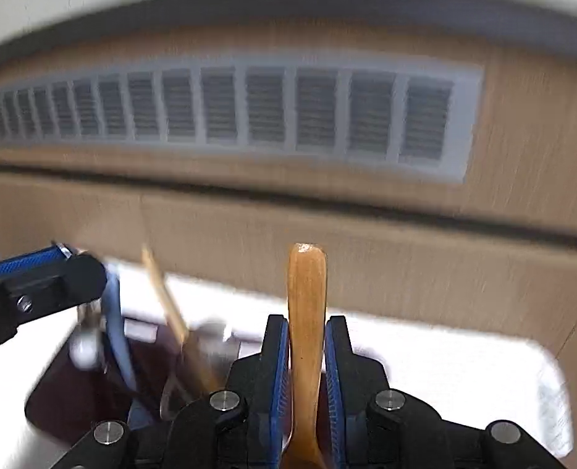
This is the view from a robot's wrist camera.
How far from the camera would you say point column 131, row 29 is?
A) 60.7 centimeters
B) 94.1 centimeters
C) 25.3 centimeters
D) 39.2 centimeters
C) 25.3 centimeters
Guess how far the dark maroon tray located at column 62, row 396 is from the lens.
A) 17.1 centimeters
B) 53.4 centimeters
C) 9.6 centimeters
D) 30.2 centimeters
A) 17.1 centimeters
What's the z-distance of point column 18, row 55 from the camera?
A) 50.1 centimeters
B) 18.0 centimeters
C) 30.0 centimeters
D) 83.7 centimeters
C) 30.0 centimeters
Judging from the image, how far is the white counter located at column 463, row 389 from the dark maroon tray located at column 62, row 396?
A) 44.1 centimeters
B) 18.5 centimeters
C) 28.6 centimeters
C) 28.6 centimeters
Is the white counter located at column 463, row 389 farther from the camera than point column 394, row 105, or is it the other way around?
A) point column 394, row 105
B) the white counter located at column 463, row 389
B) the white counter located at column 463, row 389
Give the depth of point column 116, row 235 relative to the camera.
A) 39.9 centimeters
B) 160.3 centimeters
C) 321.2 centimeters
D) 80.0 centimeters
A) 39.9 centimeters
